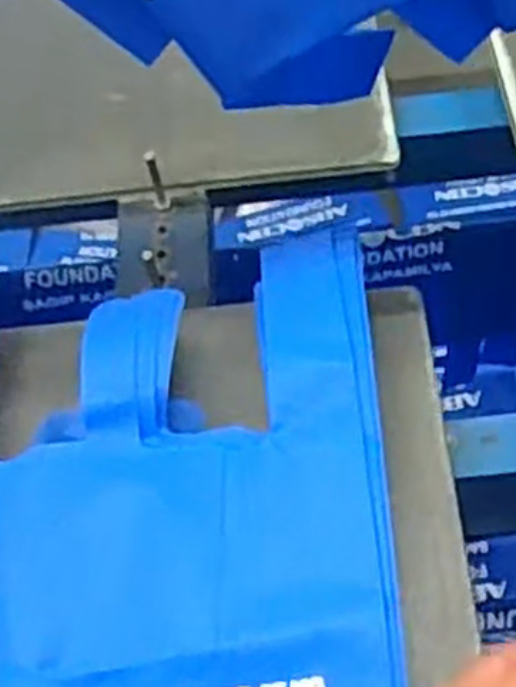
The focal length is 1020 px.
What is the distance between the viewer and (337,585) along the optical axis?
1.961ft

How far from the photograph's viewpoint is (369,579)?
0.59 meters

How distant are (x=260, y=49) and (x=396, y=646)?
347mm

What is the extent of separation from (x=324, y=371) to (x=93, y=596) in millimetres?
200

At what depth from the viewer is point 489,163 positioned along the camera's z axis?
0.91m

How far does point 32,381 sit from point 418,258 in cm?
55.7

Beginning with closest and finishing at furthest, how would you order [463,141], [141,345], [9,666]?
1. [9,666]
2. [141,345]
3. [463,141]

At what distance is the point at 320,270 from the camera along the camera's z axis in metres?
0.72

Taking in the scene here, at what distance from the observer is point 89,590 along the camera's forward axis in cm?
63.3

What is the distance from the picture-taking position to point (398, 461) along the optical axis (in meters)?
0.71

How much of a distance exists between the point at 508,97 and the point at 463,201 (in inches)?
37.59

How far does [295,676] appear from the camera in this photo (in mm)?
579

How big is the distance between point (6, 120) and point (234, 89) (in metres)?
0.39

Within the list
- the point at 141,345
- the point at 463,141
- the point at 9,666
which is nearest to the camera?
the point at 9,666

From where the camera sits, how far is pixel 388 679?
1.857 ft

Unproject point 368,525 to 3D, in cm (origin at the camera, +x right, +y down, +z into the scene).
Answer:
(6.7, 10.9, 61.3)

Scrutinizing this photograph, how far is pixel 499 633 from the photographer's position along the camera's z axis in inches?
36.89

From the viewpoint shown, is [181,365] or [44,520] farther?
[181,365]

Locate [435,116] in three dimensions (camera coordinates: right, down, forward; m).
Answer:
(0.163, -0.209, 0.925)

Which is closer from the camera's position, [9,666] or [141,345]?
[9,666]

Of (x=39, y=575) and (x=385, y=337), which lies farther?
(x=385, y=337)

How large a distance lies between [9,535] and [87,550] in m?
0.05

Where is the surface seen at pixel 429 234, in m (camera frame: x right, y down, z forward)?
(0.203, -0.129, 1.193)
